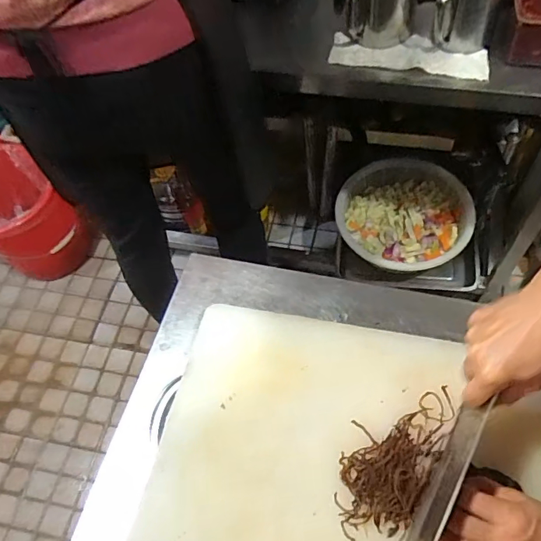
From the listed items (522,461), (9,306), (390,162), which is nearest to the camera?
(522,461)

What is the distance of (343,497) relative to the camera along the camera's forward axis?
0.42 meters

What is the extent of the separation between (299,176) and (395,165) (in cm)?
30.3

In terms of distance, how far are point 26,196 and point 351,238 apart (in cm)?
103.8

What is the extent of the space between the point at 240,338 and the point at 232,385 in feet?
0.18

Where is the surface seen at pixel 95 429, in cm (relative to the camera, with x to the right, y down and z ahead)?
(-47.9, 44.4, 126.8)

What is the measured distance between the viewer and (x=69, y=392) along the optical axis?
4.401 ft

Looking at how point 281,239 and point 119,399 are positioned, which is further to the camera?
point 281,239

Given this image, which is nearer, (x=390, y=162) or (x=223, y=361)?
(x=223, y=361)

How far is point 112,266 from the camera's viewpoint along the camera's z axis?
1.57 metres

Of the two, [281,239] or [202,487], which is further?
[281,239]

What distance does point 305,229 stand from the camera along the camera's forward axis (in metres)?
1.61

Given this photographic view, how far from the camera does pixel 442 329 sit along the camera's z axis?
1.725 ft

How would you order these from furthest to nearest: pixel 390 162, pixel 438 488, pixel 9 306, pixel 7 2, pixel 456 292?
pixel 9 306
pixel 390 162
pixel 456 292
pixel 7 2
pixel 438 488

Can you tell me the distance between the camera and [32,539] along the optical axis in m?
1.12

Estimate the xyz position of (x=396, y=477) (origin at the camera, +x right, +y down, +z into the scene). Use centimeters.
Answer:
(12.1, 19.8, 41.1)

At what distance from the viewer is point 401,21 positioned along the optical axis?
2.988ft

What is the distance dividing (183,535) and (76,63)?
54.5cm

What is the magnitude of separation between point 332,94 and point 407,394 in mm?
616

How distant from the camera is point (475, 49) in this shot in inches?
33.04

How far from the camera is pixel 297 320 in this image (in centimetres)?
53.2

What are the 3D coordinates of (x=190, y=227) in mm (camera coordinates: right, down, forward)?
(-245, -125, 1497)
